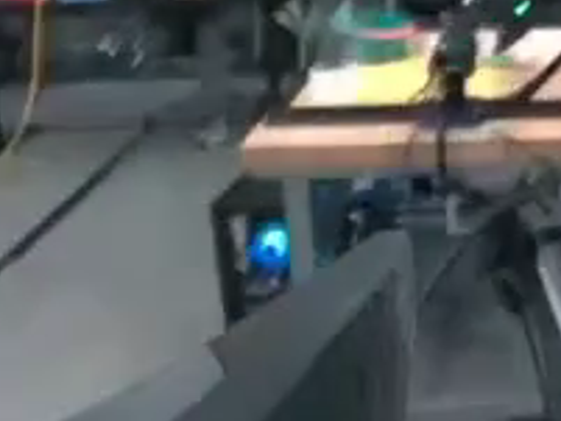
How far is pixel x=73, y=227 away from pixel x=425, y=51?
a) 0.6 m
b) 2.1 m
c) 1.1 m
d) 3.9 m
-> b
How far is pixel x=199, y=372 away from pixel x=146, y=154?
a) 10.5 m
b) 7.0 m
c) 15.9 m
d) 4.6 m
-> d
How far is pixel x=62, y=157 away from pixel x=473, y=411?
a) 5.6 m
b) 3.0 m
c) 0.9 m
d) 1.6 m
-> b
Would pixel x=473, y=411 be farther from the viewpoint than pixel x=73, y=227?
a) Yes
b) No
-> b
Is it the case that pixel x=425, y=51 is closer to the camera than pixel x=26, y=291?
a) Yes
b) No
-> a
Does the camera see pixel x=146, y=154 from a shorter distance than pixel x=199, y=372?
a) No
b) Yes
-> a
